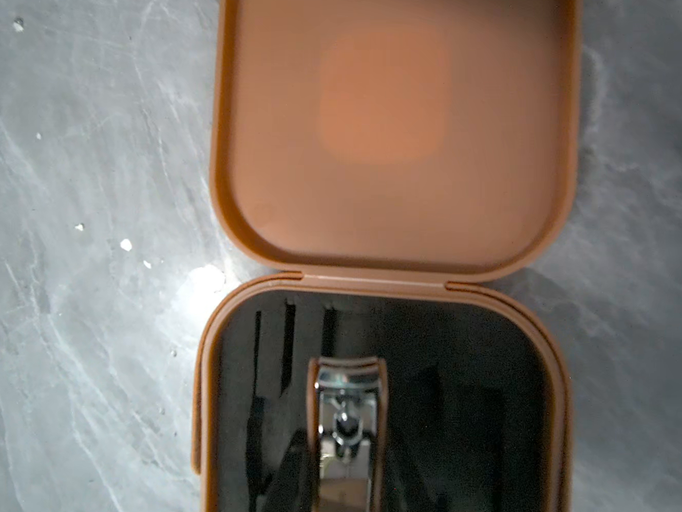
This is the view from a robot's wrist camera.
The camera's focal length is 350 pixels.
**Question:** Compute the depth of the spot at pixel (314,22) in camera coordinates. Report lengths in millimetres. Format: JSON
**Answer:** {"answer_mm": 110}

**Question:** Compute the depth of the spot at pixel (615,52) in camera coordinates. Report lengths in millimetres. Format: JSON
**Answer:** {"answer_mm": 104}

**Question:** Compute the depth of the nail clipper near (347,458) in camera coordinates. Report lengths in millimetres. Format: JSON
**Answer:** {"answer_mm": 73}

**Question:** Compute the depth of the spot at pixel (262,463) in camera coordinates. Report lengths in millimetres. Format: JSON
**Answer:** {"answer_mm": 113}

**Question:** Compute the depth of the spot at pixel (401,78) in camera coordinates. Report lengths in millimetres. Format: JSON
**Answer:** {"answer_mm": 107}

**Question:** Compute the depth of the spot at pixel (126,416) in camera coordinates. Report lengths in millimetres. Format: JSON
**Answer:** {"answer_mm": 136}

